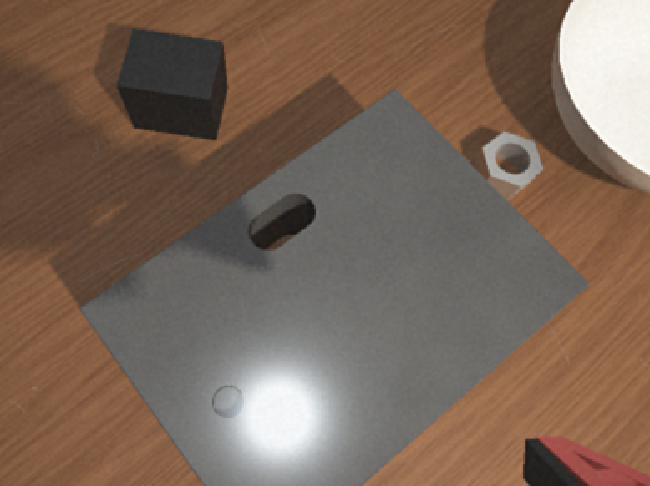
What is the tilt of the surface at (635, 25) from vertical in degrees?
46°

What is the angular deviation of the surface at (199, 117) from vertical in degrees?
0°

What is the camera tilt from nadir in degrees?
22°

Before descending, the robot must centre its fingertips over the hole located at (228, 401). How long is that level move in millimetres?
19 mm

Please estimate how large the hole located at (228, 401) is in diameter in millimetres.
11 mm

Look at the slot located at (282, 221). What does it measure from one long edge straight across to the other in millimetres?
15 mm

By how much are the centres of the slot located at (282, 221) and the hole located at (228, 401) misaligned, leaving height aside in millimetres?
71 mm

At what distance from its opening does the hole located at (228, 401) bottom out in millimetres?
4 mm

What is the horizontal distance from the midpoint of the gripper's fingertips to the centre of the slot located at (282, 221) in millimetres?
86 mm

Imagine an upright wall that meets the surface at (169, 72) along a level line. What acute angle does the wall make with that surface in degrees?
90°

